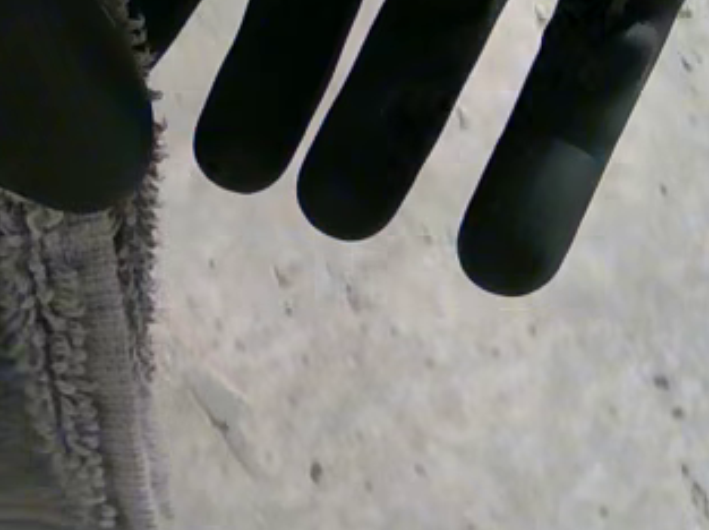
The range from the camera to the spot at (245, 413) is 514 mm.
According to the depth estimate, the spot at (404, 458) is 543 mm from the camera.
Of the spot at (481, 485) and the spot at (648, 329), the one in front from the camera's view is the spot at (481, 485).
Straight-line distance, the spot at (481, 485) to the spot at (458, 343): 89 mm.
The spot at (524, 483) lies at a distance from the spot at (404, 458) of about 81 mm.
